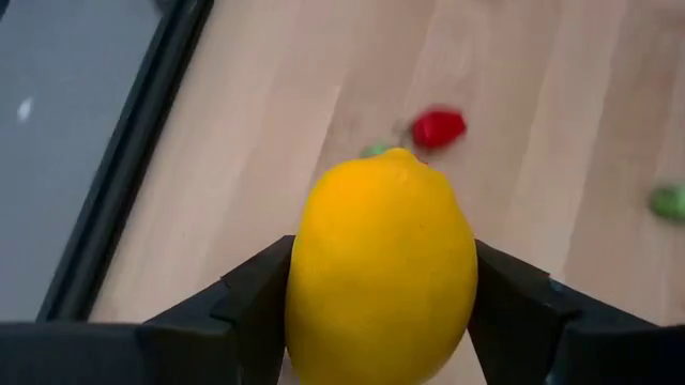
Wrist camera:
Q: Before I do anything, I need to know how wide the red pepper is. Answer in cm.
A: 3.6
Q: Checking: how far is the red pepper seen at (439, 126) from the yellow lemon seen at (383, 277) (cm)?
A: 18.1
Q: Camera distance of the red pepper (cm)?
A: 23.2
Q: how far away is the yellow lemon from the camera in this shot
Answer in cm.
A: 7.2
